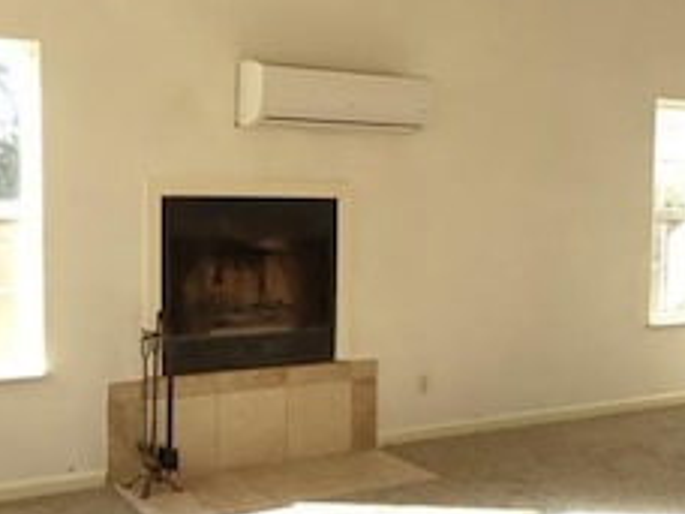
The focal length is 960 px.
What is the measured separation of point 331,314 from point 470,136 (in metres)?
1.30

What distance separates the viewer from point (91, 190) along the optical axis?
4.20 m

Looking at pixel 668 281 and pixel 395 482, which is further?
pixel 668 281

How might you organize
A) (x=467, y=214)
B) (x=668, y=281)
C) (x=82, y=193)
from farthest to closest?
(x=668, y=281)
(x=467, y=214)
(x=82, y=193)

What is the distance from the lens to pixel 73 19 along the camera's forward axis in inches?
162

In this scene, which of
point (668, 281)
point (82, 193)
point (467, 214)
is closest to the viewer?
point (82, 193)

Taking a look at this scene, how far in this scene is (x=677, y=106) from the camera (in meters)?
6.27

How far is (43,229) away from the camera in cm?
409

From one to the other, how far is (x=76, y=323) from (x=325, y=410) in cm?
140

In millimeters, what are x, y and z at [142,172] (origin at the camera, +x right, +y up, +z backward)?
(-920, 383, -4326)

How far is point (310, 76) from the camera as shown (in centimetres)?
457

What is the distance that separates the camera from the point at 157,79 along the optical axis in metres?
4.34

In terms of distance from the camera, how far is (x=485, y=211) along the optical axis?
5.45 meters

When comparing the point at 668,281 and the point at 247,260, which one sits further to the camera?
the point at 668,281

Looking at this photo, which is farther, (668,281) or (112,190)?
(668,281)

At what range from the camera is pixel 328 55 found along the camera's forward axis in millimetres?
4835

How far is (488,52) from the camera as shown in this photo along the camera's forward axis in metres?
5.39

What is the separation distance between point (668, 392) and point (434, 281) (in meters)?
2.02

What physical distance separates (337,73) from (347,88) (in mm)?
88

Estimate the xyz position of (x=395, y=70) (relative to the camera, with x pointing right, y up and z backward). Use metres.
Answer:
(0.27, 0.98, -5.06)

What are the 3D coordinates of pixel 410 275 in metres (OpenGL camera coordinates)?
(0.36, -0.10, -5.21)

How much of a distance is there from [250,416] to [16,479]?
3.78 ft

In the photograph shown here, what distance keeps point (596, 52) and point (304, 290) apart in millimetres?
2353
